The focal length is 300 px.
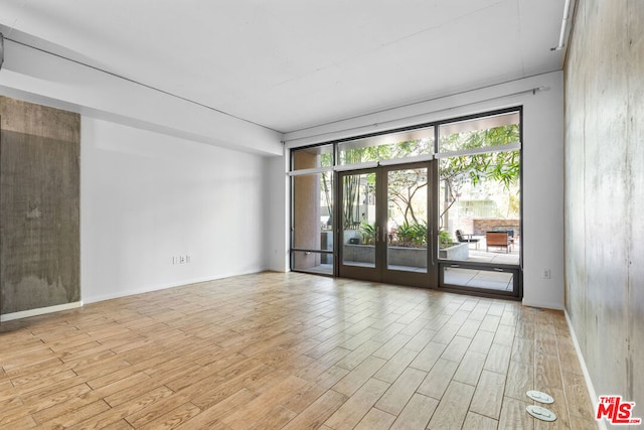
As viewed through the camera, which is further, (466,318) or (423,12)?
(466,318)

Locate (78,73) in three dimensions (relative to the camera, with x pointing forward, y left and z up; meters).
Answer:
(3.98, 3.19, 1.86)

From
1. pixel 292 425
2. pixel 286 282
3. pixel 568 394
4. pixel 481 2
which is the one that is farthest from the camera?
pixel 286 282

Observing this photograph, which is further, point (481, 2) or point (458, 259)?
point (458, 259)

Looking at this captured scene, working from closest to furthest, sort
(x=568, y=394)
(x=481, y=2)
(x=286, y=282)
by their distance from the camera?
(x=568, y=394), (x=481, y=2), (x=286, y=282)

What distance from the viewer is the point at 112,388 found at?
224 centimetres

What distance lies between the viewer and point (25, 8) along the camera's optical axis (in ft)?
9.68

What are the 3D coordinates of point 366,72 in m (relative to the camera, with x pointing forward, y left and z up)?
(4.24, -0.63, 2.00)

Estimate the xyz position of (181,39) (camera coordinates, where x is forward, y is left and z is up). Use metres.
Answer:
(3.46, 1.60, 1.99)

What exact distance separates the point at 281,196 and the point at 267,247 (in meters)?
1.31

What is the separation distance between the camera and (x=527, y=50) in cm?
372

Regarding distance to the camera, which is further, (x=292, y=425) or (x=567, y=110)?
(x=567, y=110)

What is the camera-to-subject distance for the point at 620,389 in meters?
1.46

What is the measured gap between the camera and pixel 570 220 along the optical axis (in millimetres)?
3385

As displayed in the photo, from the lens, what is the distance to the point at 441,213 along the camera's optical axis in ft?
17.3

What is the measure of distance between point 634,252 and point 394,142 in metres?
4.89

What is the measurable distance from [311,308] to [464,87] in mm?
4075

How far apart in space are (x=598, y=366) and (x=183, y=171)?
6.12 meters

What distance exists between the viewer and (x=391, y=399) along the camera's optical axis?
6.84 ft

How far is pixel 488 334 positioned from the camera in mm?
3234

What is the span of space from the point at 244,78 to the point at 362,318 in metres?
3.73

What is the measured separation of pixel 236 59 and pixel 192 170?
107 inches

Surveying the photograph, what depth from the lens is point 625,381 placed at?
54.4 inches
